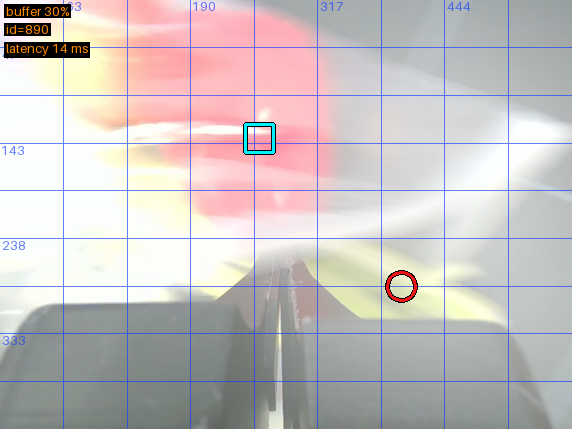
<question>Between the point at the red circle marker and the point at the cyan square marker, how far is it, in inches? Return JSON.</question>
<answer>{"result_in": 3.5}</answer>
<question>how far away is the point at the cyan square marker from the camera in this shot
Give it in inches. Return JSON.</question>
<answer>{"result_in": 6.2}</answer>
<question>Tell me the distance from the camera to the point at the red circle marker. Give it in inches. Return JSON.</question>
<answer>{"result_in": 5.9}</answer>
